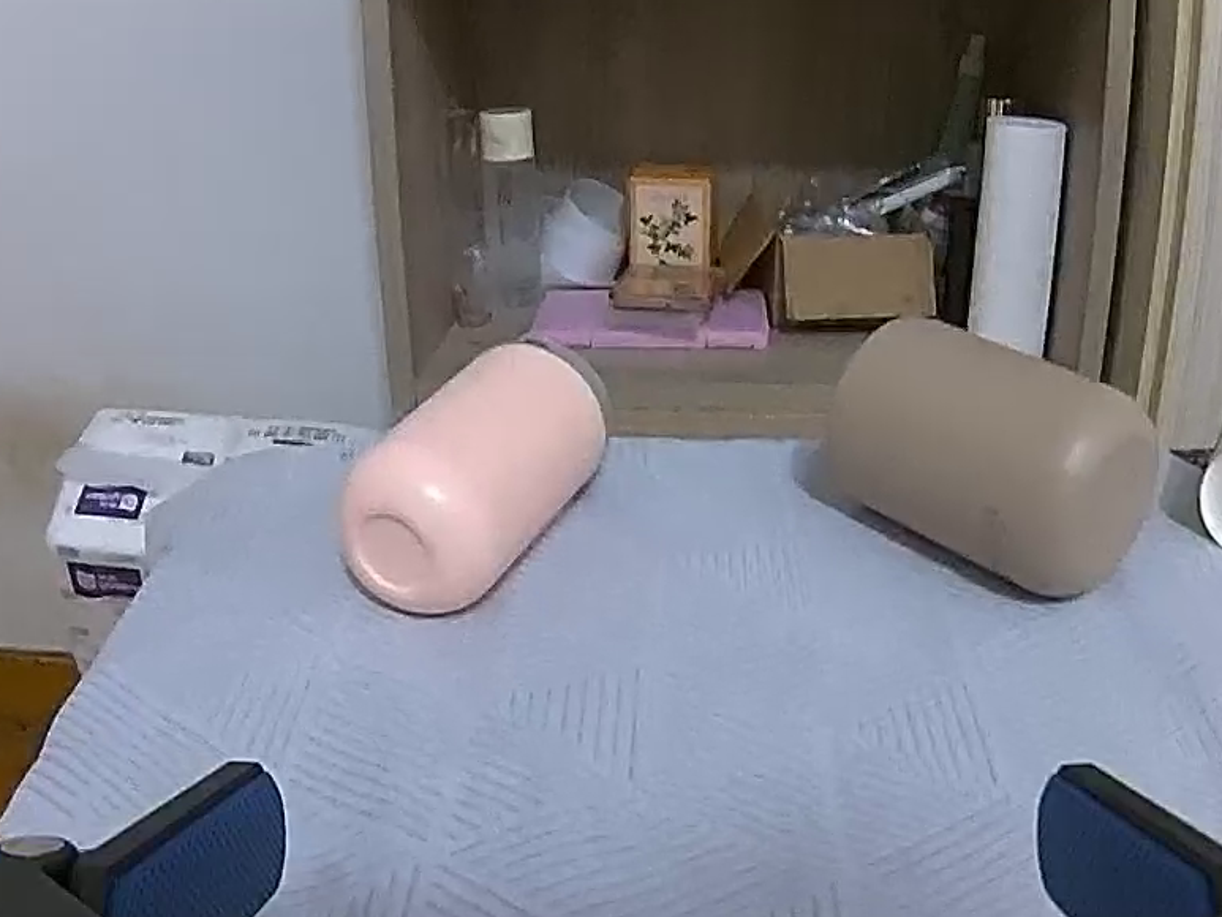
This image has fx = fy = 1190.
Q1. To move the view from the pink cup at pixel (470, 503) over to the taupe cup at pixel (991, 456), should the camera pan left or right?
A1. right

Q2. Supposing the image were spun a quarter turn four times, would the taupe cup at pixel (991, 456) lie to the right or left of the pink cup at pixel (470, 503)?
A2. right

